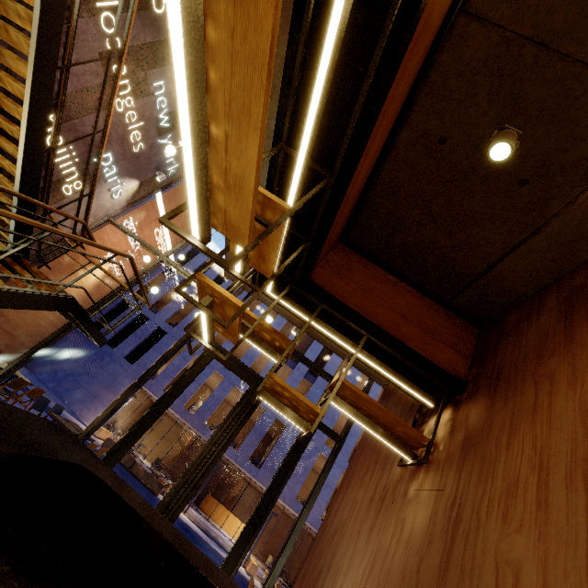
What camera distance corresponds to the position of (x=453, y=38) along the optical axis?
213 cm

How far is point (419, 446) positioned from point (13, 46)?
7.41 metres

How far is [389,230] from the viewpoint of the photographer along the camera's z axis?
3443 millimetres

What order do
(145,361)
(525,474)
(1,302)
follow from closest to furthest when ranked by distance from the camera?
(525,474) < (1,302) < (145,361)

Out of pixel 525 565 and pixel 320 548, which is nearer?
pixel 525 565

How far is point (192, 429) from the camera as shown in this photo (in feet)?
72.5

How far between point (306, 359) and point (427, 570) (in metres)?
4.85

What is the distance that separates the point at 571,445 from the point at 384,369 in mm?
1738

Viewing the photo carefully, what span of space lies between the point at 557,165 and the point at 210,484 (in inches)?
1168

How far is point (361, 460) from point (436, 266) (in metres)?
3.06

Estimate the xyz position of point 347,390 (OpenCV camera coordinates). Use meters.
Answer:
(0.55, 0.98, 3.01)

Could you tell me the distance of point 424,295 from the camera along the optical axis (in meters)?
3.70

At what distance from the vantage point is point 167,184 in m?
9.02

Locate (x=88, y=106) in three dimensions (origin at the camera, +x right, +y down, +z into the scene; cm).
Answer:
(-418, -383, 599)

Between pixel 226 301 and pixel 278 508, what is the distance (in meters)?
28.9

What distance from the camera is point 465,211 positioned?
9.36 ft

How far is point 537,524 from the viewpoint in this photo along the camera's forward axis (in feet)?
5.18

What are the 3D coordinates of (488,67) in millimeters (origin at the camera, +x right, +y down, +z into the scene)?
(1410, -1643, 2133)

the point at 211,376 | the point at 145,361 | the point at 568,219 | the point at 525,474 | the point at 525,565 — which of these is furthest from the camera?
the point at 211,376

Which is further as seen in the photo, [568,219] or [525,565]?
[568,219]

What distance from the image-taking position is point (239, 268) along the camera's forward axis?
91.7 inches

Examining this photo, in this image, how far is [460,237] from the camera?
9.96ft
